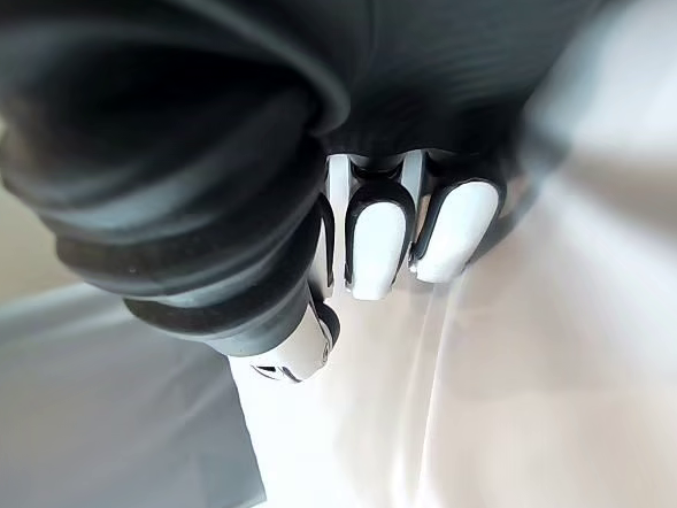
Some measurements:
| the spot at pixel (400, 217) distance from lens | 9 centimeters |
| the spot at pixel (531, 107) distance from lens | 9 centimeters |
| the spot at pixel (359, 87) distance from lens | 7 centimeters |
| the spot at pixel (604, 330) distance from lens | 9 centimeters |
